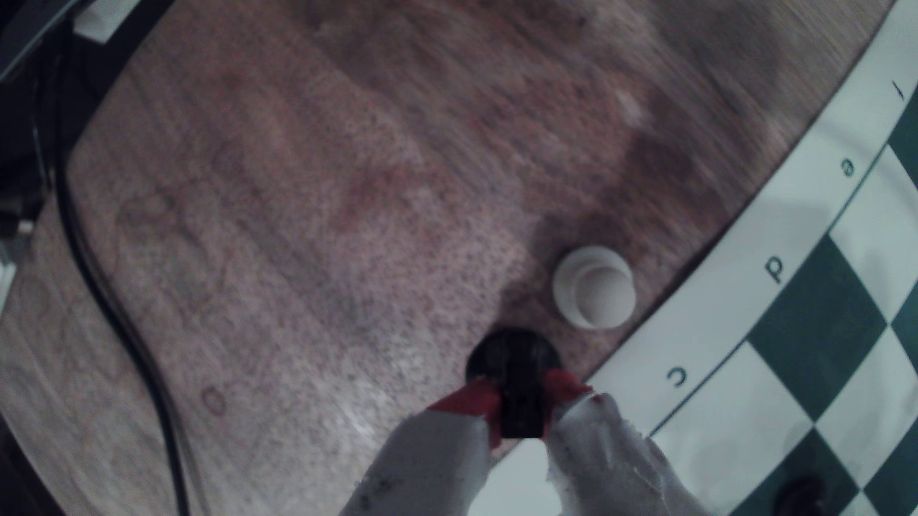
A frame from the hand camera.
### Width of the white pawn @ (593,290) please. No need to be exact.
2 centimeters

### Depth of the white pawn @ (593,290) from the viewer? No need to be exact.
13 centimeters

